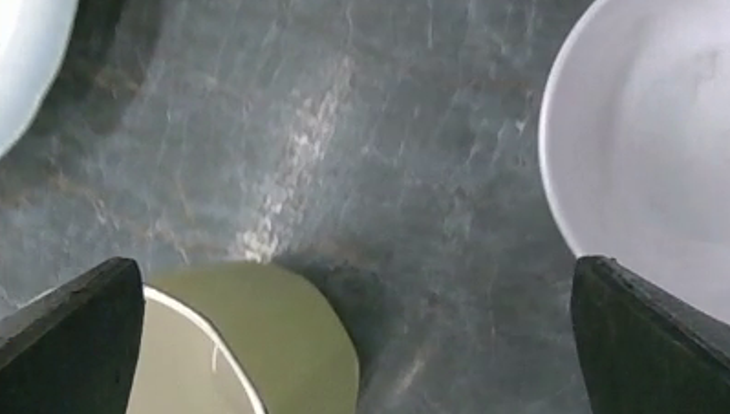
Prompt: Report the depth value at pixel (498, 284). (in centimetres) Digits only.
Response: 27.8

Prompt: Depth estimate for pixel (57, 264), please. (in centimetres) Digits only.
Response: 32.5

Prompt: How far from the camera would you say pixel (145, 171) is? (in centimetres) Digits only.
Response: 31.3

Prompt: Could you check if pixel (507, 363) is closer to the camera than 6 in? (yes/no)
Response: no

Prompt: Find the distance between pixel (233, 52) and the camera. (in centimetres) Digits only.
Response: 30.2

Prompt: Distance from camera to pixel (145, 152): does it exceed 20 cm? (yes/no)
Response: yes

